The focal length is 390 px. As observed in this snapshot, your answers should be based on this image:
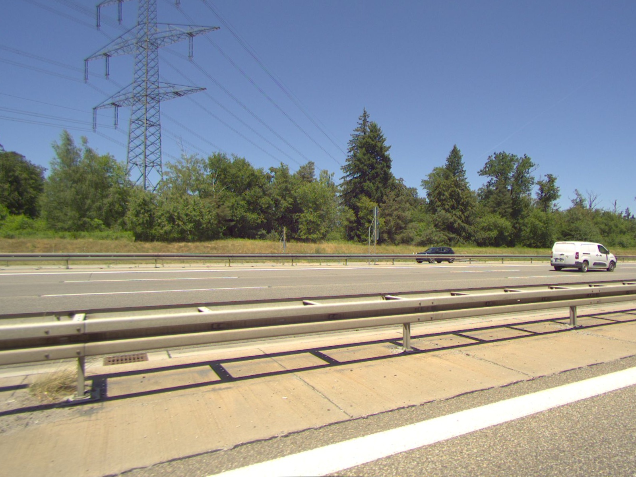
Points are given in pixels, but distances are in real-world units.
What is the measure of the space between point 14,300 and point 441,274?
14.6 m

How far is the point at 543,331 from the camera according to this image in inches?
254

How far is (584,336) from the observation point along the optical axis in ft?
20.1

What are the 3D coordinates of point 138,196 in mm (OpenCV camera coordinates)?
(-23607, -5299, 52163)

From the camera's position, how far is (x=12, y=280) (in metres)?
12.8

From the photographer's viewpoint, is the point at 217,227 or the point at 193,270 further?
the point at 217,227

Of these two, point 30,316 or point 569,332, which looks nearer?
point 569,332

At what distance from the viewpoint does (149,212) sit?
52975mm

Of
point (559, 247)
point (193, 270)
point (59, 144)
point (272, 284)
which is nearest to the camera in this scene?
point (272, 284)

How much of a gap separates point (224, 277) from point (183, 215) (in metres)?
42.9

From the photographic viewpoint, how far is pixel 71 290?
10449mm

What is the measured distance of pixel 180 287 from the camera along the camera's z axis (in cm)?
1133

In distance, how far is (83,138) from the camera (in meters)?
57.4

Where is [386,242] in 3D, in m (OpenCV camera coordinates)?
(11.88, 0.70, 67.61)

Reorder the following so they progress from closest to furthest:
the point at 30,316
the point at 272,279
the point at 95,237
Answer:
1. the point at 30,316
2. the point at 272,279
3. the point at 95,237

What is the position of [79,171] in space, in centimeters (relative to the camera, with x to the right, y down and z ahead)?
(-3554, -955, 5952)

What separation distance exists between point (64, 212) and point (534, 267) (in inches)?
2342

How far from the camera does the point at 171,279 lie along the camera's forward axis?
1360 centimetres

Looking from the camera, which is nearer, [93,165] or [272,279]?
[272,279]

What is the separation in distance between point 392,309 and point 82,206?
211 feet

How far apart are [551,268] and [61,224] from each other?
6347 centimetres

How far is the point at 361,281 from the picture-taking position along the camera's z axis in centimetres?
1383

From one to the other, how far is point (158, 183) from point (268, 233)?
19.3 meters
